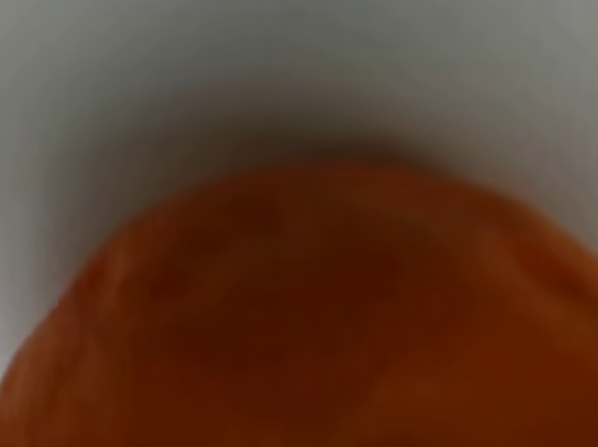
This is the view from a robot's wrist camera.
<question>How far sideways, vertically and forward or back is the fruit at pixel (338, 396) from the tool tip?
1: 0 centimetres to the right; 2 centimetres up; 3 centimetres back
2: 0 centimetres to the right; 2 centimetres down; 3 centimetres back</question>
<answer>1: 0 centimetres to the right; 2 centimetres up; 3 centimetres back</answer>
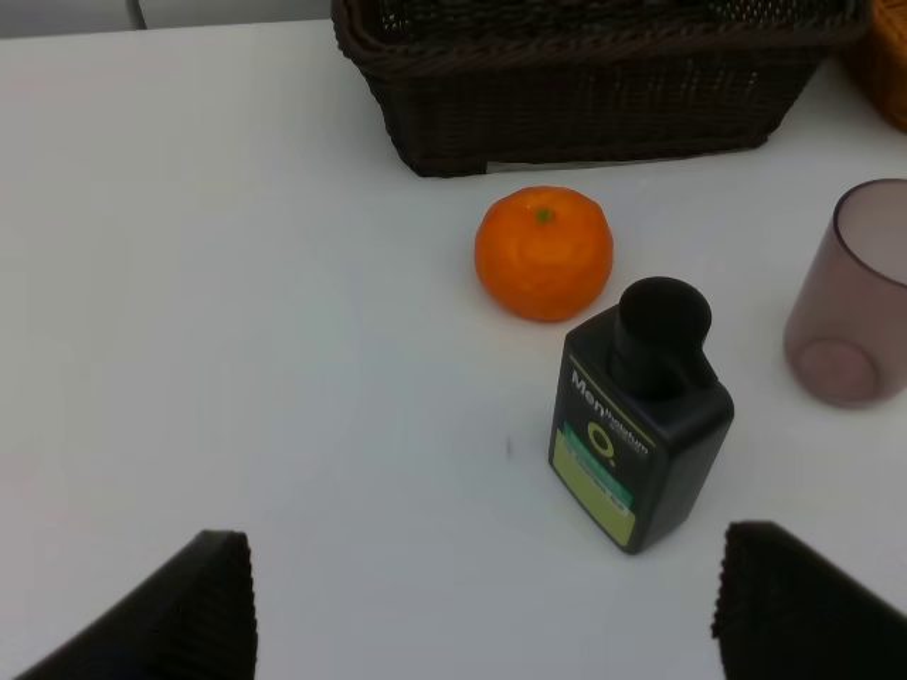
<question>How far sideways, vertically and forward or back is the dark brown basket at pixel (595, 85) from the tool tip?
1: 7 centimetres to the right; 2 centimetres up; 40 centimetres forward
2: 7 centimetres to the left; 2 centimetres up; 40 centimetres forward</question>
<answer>1: 7 centimetres to the right; 2 centimetres up; 40 centimetres forward</answer>
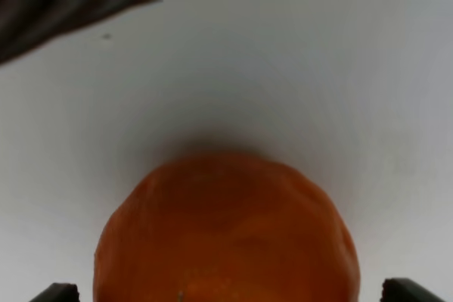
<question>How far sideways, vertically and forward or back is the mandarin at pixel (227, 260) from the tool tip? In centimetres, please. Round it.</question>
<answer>0 centimetres to the left; 2 centimetres up; 1 centimetre back</answer>
